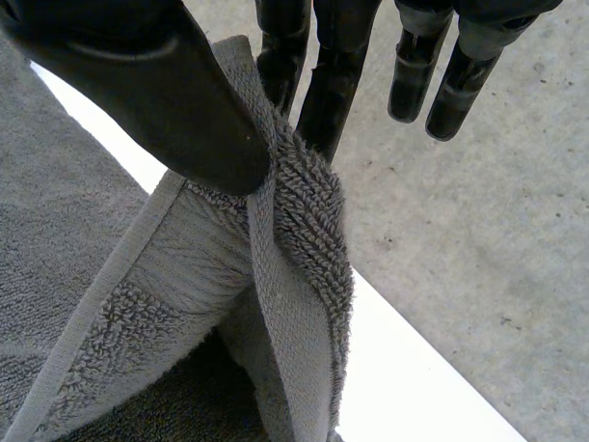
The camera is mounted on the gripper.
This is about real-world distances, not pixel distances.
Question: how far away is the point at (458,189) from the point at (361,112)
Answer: 207 mm

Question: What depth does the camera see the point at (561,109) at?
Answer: 517 mm

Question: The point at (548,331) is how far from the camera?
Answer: 523 mm

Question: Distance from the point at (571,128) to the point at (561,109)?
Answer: 30 mm

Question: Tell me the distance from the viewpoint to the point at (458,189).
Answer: 578 mm

